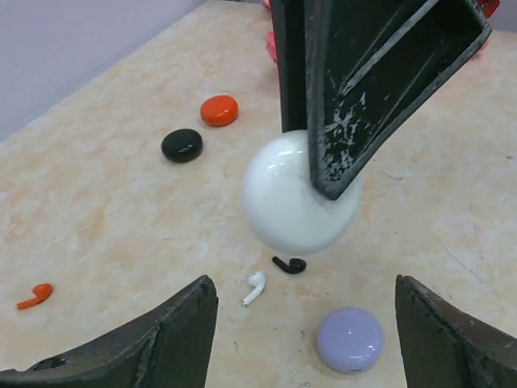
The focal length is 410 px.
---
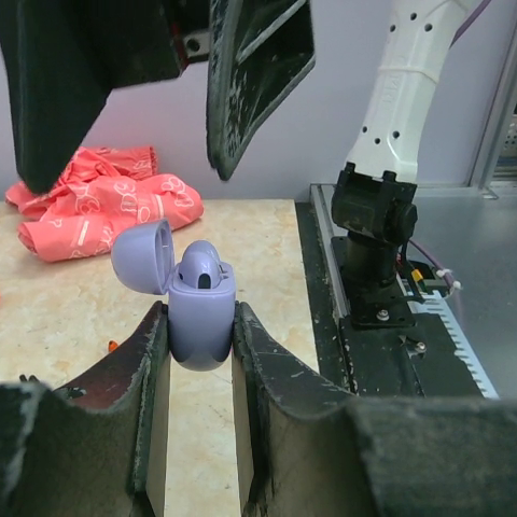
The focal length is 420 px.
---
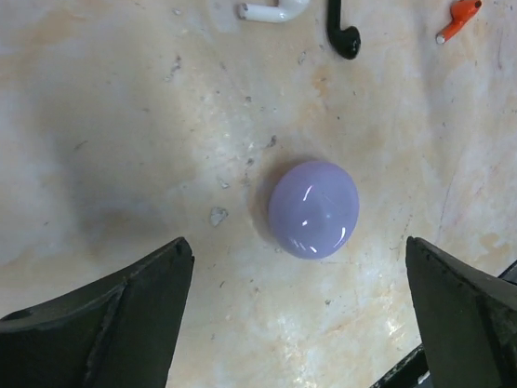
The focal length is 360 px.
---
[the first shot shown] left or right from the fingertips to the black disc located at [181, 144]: Left
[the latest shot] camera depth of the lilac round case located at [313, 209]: 17.0 cm
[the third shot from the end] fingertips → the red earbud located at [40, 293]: 33.1 cm
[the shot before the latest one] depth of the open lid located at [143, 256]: 12.0 cm
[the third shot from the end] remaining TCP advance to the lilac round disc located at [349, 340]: 5.2 cm
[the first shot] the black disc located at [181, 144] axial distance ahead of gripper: 30.3 cm
